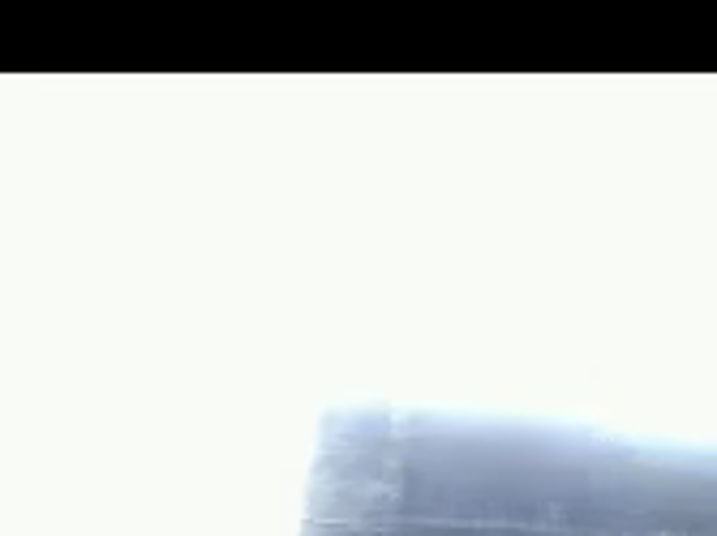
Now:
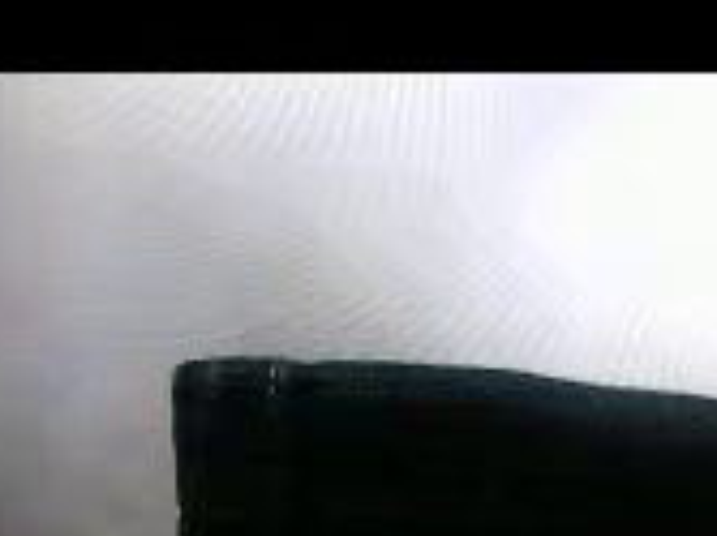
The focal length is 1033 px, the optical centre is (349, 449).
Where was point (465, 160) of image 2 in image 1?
[500, 257]
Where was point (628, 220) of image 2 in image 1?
[622, 308]
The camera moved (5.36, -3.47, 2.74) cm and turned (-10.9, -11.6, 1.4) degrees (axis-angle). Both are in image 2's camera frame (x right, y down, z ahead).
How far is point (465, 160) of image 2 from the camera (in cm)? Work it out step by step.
Same point in image 1: (500, 257)
Lens distortion: small
With the camera's turn undone = (500, 257) rotated by (10.9, 11.6, -1.4) degrees = (732, 19)
Parallax in x = 732 - 465 = 267 px
Pixels from centre = 732 - 349 = 383 px
Depth = (focal length * move right - pixels from centre * move ahead) / parallax = (1033 * 5.36 - 383 * 2.74) / 267 = (5536.88 - 1049.42) / 267 = 4487.46 / 267 = 16.8 cm
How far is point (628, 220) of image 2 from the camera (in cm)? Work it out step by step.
Same point in image 1: (622, 308)
Lens distortion: small
With the camera's turn undone = (622, 308) rotated by (10.9, 11.6, -1.4) degrees = (876, 68)
Parallax in x = 876 - 628 = 248 px
Pixels from centre = 876 - 349 = 527 px
Depth = (focal length * move right - pixels from centre * move ahead) / parallax = (1033 * 5.36 - 527 * 2.74) / 248 = (5536.88 - 1443.98) / 248 = 4092.9 / 248 = 16.5 cm
